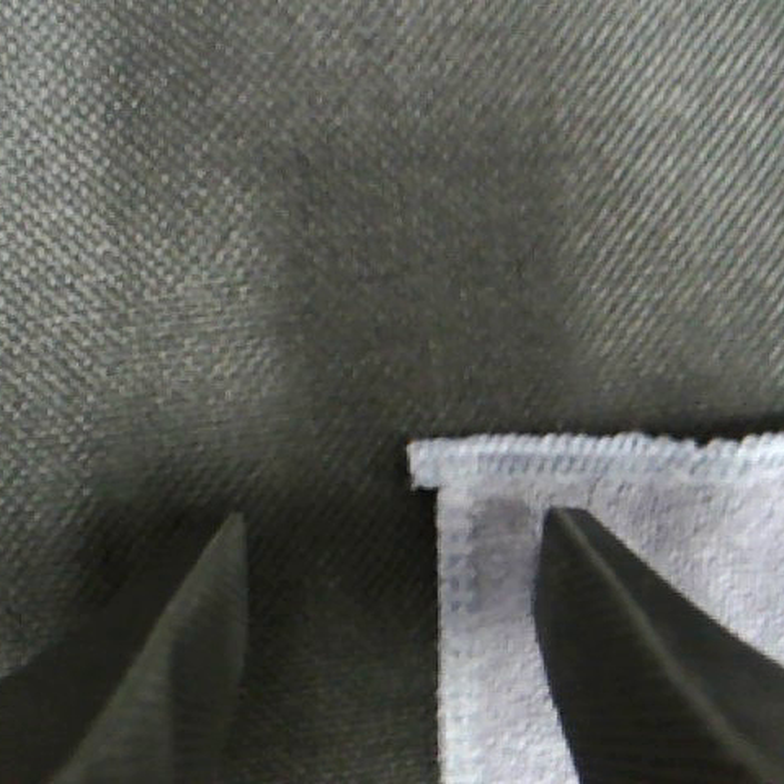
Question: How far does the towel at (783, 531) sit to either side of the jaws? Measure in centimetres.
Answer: right 6.3 centimetres

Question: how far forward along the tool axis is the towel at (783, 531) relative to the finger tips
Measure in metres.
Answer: 0.009 metres

